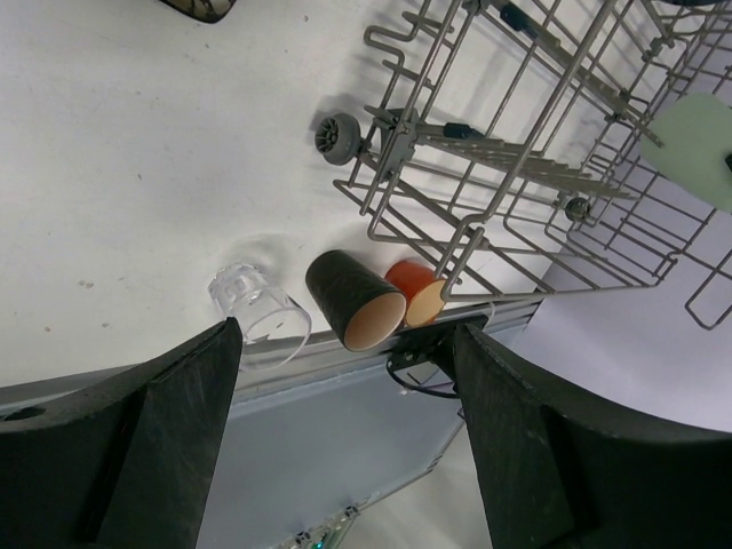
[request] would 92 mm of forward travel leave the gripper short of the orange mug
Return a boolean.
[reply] True
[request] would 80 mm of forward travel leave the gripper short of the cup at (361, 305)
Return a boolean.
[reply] True
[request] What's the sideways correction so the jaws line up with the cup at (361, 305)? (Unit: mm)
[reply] 2 to the right
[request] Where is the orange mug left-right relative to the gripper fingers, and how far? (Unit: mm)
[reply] 56 to the right
